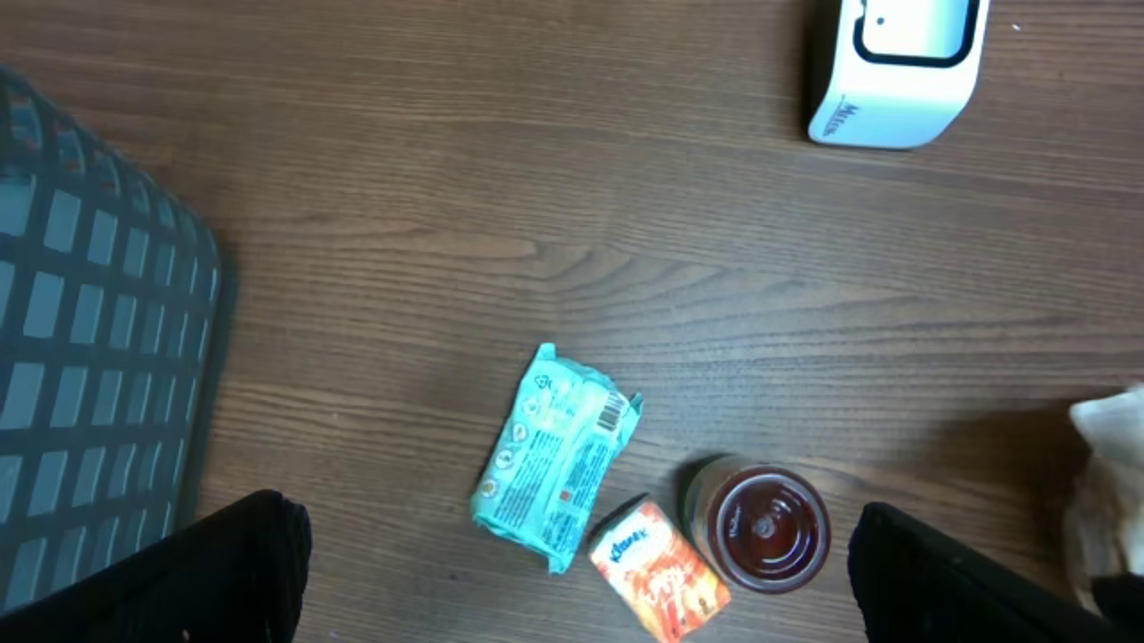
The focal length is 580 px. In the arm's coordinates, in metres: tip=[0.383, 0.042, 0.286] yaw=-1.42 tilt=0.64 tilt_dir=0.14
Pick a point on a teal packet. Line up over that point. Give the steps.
Teal packet: at (574, 418)
Spot straight below the gripper: (568, 456)
Offset right in the image ≈ 0.004 m
Offset up in the image ≈ 0.024 m
Image right, in the arm's axes = (cos(yaw), sin(yaw)) = (cos(-1.42), sin(-1.42)) = (0.150, -0.989)
Image up, in the arm's axes = (-sin(yaw), cos(yaw)) = (0.989, 0.150)
Move = offset right × image right + offset up × image up = 0.004 × (0.150, -0.989) + 0.024 × (0.989, 0.150) = (0.024, 0.000) m
Goal = tip + move = (0.383, 0.042) + (0.024, 0.000) = (0.407, 0.042) m
Distance to move = √(0.024² + 0.000²) = 0.024 m
Lined up before moving (within 0.02 m)? 0.024 ≥ 0.02, so no
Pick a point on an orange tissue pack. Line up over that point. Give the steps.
Orange tissue pack: at (646, 559)
Spot straight below the gripper: (568, 456)
Offset right in the image ≈ 0.048 m
Offset up in the image ≈ -0.060 m
Image right, in the arm's axes = (cos(yaw), sin(yaw)) = (cos(-1.42), sin(-1.42)) = (0.150, -0.989)
Image up, in the arm's axes = (-sin(yaw), cos(yaw)) = (0.989, 0.150)
Move = offset right × image right + offset up × image up = 0.048 × (0.150, -0.989) + (-0.060) × (0.989, 0.150) = (-0.052, -0.056) m
Goal = tip + move = (0.383, 0.042) + (-0.052, -0.056) = (0.331, -0.014) m
Distance to move = √((-0.052)² + (-0.056)²) = 0.076 m
Lined up before moving (within 0.02 m)? 0.076 ≥ 0.02, so no
